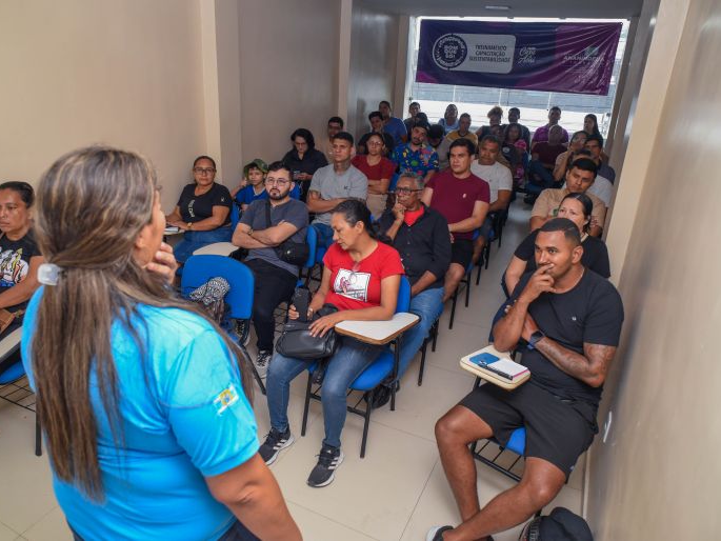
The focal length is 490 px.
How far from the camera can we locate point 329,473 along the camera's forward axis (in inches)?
93.3

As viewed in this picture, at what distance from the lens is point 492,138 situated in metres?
4.72

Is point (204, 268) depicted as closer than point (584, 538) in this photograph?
No

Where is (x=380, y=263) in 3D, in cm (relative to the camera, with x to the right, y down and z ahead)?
(10, -4, 256)

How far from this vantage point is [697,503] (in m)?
0.95

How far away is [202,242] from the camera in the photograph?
3.83 m

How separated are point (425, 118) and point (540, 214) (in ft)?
18.2

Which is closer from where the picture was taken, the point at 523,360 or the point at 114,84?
the point at 523,360

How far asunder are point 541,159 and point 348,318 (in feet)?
20.8

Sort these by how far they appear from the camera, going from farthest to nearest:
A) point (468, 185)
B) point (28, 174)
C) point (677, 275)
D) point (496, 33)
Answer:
point (496, 33), point (468, 185), point (28, 174), point (677, 275)

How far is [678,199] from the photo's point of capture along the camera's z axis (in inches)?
73.2

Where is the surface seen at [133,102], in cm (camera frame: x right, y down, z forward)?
(-162, -120, 343)

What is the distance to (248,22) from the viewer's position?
4.47 m

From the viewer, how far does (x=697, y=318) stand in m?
1.25

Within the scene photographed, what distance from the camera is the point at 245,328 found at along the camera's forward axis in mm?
3079

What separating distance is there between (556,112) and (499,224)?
12.1ft

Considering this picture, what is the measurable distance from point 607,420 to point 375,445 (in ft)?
3.71

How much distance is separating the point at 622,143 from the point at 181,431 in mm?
5585

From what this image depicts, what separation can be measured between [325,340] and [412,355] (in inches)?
27.0

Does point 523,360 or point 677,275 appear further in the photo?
point 523,360

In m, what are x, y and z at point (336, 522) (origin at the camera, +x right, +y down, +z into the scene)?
(-0.11, 1.10, 2.14)

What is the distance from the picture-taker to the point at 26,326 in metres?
0.90

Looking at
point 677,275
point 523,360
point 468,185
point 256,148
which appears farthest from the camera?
point 256,148
